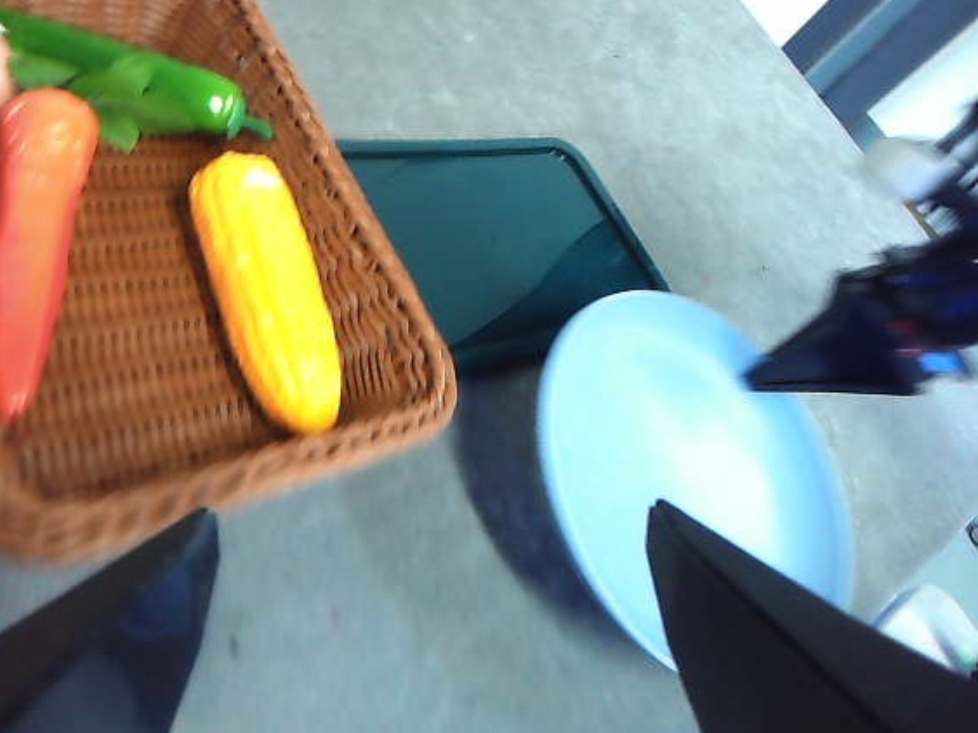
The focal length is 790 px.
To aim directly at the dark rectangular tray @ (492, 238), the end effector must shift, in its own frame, down.
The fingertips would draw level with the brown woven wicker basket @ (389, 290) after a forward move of 24.2 centimetres.
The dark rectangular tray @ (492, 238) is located 40.0 centimetres from the end effector's fingertips.
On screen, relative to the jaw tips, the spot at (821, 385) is higher.
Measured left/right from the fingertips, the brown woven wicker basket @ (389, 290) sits 2.2 centimetres to the left.
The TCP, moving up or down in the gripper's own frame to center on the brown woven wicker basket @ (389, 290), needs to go 3.6 centimetres down.
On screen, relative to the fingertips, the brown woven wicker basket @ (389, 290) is higher.
